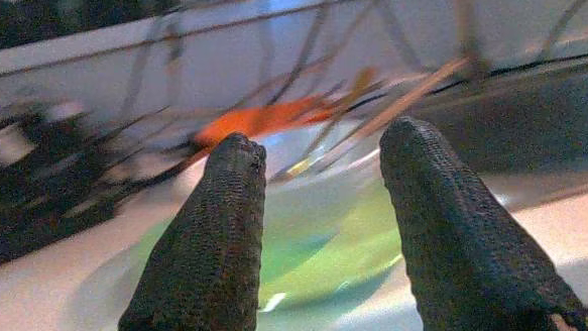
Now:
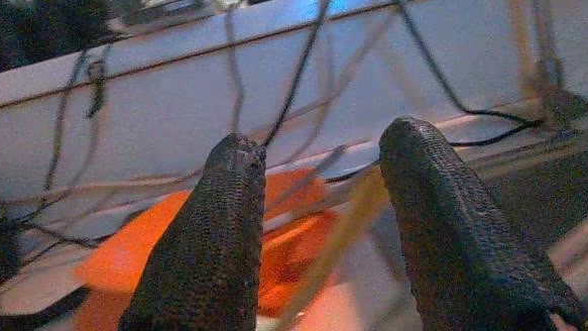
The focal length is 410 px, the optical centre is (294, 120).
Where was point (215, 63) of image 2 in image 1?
[253, 29]
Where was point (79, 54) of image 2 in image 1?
[156, 19]
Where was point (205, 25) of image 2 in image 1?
[247, 2]
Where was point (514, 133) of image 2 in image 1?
[452, 86]
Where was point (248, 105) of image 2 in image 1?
[275, 59]
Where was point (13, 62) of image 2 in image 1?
[99, 22]
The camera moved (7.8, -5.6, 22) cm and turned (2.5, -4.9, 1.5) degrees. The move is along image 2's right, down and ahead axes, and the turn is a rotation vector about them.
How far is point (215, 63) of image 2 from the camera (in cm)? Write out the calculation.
Match in image 1: (253, 29)
Lens distortion: small
With the camera's turn undone = (253, 29) rotated by (-2.5, 4.9, -1.5) degrees = (286, 49)
Parallax in x = 286 - 215 = 71 px
Pixels from centre = 286 - 294 = -8 px
Depth = (focal length × move right - pixels from centre × move ahead) / parallax = (410 × 7.8 - (-8) × 22) / 71 = (3198 - (-176)) / 71 = 3374 / 71 = 47.5 cm
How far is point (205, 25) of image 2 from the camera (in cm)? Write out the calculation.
Match in image 1: (247, 2)
Lens distortion: small
With the camera's turn undone = (247, 2) rotated by (-2.5, 4.9, -1.5) degrees = (280, 23)
Parallax in x = 280 - 205 = 75 px
Pixels from centre = 280 - 294 = -14 px
Depth = (focal length × move right - pixels from centre × move ahead) / parallax = (410 × 7.8 - (-14) × 22) / 75 = (3198 - (-308)) / 75 = 3506 / 75 = 46.7 cm
